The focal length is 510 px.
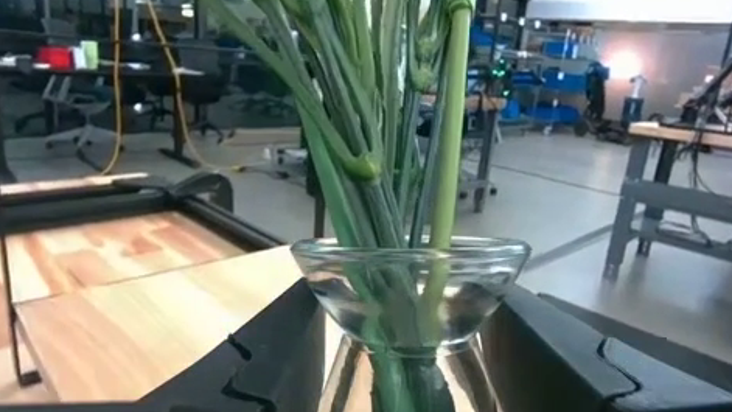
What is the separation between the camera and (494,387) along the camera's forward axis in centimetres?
9.2

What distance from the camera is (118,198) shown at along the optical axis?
538mm

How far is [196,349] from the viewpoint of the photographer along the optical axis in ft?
0.77

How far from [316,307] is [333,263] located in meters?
0.01

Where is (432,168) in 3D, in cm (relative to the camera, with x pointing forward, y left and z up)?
(10.6, -1.4, 0.8)

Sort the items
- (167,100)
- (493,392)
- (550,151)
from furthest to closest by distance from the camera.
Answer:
(550,151), (167,100), (493,392)

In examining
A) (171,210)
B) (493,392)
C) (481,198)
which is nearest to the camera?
(493,392)

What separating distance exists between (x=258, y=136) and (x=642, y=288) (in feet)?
11.76

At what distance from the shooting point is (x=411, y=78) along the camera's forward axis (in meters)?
0.11

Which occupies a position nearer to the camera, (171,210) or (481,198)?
(171,210)

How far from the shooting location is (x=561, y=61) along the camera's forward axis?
4.84 m

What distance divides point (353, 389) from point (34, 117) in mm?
4695

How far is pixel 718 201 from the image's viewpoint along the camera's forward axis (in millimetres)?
2391

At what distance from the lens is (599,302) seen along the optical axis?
93.34 inches

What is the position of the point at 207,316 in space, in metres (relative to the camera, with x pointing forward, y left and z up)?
(0.264, 0.083, -0.058)

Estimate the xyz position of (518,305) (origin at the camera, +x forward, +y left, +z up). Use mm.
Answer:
(86, -26, -17)

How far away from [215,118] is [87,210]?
173.02 inches

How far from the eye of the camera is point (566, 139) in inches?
192.46

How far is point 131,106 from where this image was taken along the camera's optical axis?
422.5cm

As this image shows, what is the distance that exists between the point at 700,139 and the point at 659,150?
1.202ft

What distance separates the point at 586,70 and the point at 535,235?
93.24 inches

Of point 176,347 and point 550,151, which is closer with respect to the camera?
point 176,347
